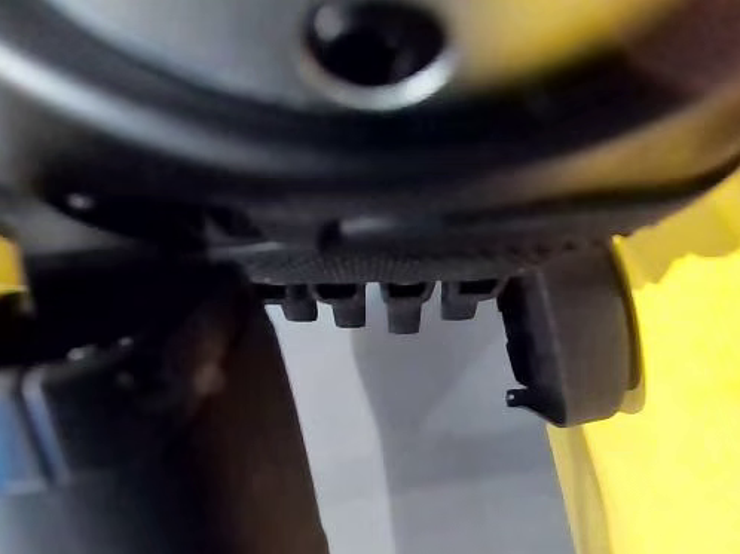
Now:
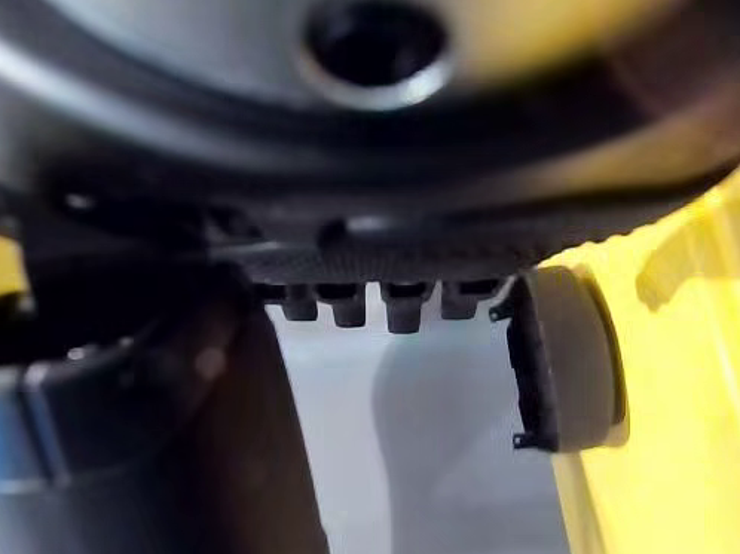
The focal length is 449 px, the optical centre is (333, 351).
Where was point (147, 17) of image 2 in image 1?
moved
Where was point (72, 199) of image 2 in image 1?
on the gripper
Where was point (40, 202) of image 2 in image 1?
on the gripper
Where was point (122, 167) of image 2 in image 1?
on the gripper
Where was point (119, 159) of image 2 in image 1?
on the gripper
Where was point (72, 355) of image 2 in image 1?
on the gripper
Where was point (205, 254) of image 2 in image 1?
on the gripper
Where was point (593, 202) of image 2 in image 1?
on the gripper
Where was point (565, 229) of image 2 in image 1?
on the gripper
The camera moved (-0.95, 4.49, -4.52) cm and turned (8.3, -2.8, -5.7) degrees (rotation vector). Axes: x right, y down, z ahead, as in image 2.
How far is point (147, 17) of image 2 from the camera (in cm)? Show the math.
In image 1: it moved, so can't triangulate
Estimated depth ≈ 4.9 cm
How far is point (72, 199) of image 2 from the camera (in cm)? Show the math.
In image 1: it moves with the camera, so can't triangulate
Estimated depth ≈ 4.6 cm
